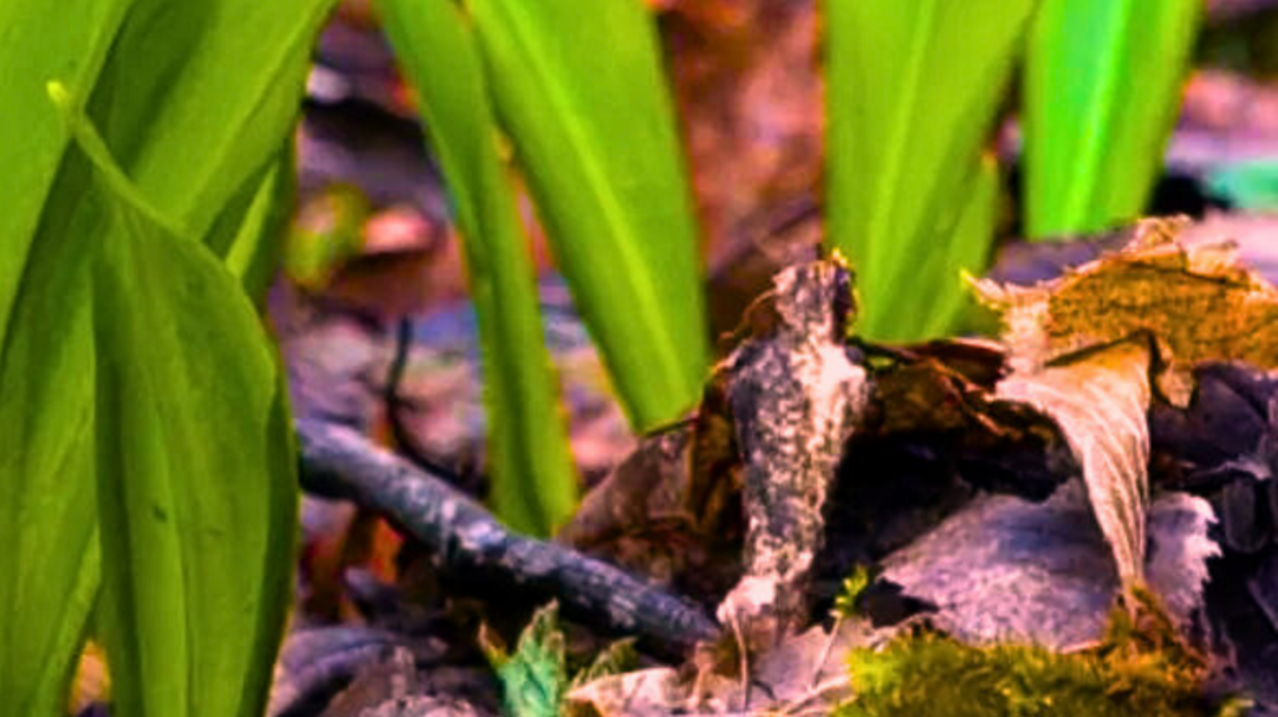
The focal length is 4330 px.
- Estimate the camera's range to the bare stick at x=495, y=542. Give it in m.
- That's 0.441 m.
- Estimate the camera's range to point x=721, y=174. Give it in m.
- That's 0.616 m.
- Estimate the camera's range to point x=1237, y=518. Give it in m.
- That's 0.409 m.
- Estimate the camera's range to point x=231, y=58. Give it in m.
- That's 0.408 m.
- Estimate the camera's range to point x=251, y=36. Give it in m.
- That's 0.407 m.
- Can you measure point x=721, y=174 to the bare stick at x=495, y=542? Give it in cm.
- Looks like 18.5 cm.
